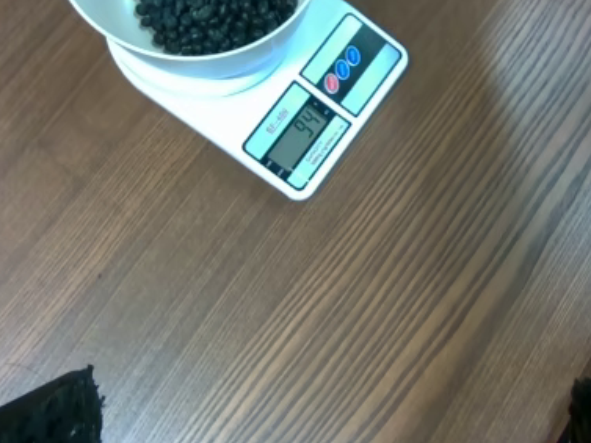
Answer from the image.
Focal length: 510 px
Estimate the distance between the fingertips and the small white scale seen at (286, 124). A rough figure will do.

31 cm.

